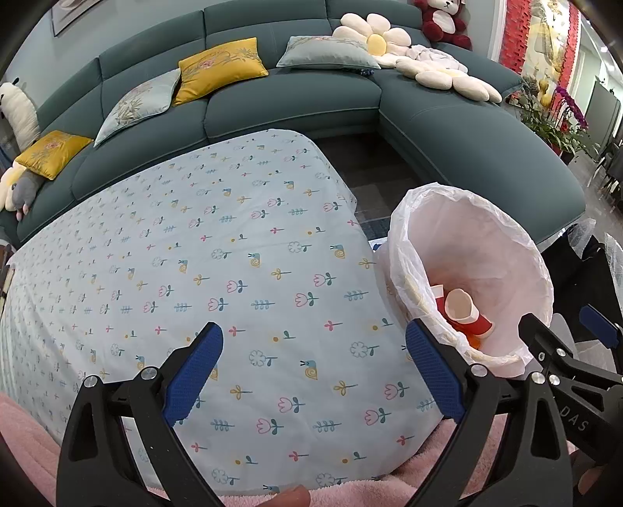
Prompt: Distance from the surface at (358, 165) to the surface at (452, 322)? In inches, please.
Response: 35.7 in

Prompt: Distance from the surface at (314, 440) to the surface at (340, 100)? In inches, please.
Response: 37.9 in

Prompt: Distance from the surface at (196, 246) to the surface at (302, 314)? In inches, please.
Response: 6.6 in

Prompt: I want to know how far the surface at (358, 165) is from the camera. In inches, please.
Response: 41.9 in

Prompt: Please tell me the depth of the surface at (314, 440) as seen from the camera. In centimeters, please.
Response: 16.5 cm

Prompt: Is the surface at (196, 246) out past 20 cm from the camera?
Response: Yes

